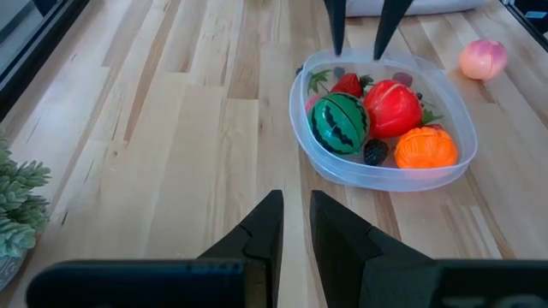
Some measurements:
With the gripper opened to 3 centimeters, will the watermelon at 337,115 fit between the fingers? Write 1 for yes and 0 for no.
0
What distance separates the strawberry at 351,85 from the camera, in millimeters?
294 millimeters.
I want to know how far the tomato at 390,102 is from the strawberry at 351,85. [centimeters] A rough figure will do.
Around 5 centimeters.
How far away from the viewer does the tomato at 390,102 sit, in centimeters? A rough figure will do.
Close to 26 centimeters.
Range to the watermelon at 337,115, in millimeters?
Around 241 millimeters.
